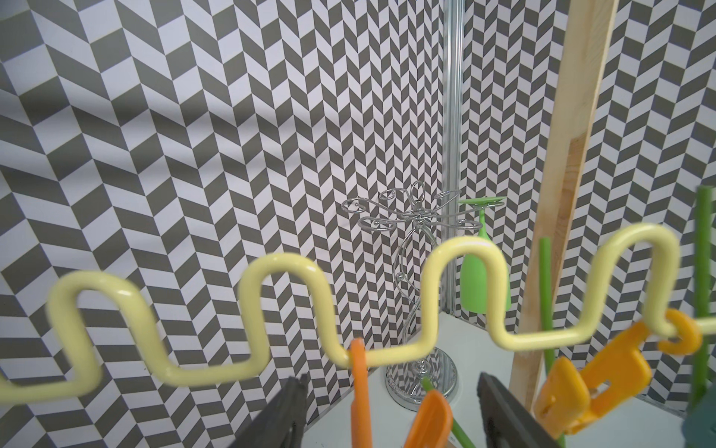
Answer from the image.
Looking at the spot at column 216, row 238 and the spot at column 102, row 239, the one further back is the spot at column 216, row 238.
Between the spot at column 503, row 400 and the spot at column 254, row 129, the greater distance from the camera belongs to the spot at column 254, row 129.
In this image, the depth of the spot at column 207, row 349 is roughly 312 mm.
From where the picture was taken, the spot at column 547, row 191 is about 186 mm away.
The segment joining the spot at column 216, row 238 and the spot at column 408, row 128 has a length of 376 mm.
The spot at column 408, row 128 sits 489 mm from the camera.
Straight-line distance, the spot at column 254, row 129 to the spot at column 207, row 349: 262 mm.
